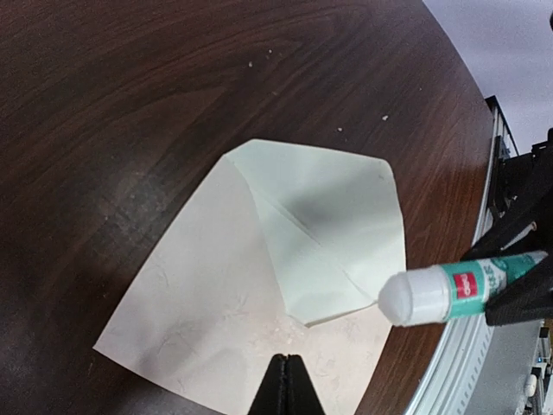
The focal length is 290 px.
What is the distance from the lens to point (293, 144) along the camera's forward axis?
6.52 inches

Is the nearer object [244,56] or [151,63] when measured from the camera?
[151,63]

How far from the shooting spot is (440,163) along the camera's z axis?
268mm

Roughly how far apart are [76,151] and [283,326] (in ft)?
0.443

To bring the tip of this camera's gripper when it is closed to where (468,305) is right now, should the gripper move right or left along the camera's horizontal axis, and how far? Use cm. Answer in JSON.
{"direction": "right", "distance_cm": 6.9}

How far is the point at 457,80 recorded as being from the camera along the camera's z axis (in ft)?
1.184

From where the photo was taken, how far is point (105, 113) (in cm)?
11.6

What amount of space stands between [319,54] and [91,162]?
17.5cm

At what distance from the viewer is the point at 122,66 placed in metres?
0.122

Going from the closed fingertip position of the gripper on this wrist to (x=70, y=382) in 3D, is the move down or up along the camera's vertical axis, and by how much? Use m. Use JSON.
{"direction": "down", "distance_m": 0.019}

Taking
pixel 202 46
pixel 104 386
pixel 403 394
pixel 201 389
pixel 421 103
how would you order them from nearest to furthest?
1. pixel 104 386
2. pixel 201 389
3. pixel 202 46
4. pixel 403 394
5. pixel 421 103

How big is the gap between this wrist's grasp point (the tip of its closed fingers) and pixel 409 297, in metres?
0.049

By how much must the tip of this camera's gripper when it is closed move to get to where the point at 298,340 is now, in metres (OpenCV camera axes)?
(0.007, 0.015, 0.058)

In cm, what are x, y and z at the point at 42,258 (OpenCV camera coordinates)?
(-10.2, 1.8, 9.3)

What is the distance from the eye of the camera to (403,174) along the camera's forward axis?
0.226 metres

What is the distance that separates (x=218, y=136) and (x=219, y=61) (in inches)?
1.96

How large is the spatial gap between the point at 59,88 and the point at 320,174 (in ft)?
0.499

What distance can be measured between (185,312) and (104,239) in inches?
1.93

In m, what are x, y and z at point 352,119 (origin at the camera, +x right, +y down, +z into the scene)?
(0.050, -0.071, 0.203)

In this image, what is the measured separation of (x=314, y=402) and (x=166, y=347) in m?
0.081

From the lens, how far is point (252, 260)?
0.145 meters

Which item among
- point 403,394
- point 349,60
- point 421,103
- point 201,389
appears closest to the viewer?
point 201,389

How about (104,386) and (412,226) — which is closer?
(104,386)

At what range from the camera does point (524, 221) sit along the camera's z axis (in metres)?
0.096

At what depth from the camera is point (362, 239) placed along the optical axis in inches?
7.15

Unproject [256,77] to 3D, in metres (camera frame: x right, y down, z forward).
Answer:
(-0.017, -0.085, 0.164)
